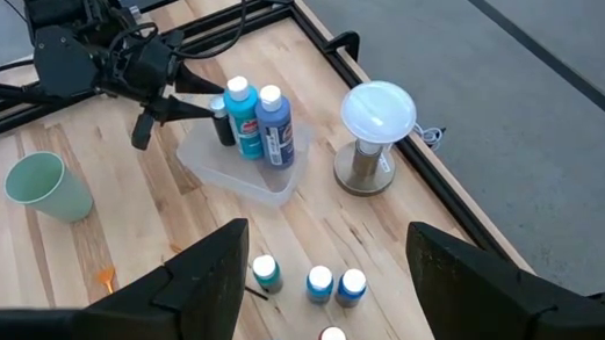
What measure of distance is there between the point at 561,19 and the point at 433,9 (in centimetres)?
67.8

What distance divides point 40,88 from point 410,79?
5.229ft

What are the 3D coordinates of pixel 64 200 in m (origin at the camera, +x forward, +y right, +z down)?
(0.536, -0.347, 0.044)

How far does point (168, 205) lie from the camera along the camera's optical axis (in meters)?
0.606

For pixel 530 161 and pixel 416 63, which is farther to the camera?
pixel 416 63

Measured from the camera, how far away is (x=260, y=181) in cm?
62.5

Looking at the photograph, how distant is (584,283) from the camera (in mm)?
1362

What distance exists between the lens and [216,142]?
26.19 inches

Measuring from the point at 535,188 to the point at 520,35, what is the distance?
3.059ft

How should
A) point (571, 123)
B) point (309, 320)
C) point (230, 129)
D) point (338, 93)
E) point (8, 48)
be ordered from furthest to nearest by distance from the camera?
1. point (8, 48)
2. point (571, 123)
3. point (338, 93)
4. point (230, 129)
5. point (309, 320)

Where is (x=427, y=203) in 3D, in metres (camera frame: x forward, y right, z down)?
(0.599, 0.198, 0.053)

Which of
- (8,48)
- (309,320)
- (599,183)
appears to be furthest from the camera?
(8,48)

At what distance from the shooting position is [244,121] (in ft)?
1.739

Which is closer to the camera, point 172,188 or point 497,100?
point 172,188

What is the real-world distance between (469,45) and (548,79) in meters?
0.410

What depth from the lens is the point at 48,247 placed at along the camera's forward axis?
57.6 centimetres

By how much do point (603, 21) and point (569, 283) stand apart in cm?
153.5

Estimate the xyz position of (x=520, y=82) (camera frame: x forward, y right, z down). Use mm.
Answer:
(1844, 1062, -424)

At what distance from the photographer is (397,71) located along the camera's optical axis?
189.8 centimetres

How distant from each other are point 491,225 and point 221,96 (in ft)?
1.482

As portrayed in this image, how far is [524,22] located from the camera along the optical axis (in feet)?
6.744

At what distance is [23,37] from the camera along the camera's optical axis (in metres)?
1.967
